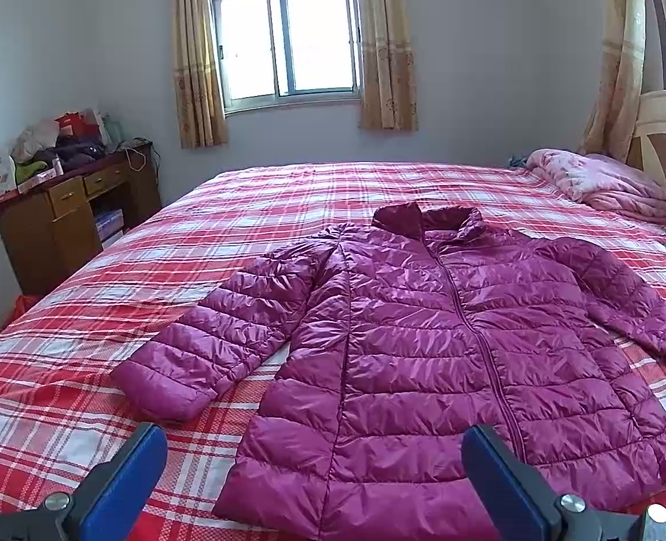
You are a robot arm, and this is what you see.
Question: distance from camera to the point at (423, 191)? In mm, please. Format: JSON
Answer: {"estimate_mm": 1047}

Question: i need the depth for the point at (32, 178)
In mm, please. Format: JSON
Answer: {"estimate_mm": 1263}

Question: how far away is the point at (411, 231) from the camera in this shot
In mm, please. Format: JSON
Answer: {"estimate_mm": 647}

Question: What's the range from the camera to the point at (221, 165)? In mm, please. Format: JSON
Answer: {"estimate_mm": 2408}

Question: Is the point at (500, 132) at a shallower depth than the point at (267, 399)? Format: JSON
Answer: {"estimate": false}

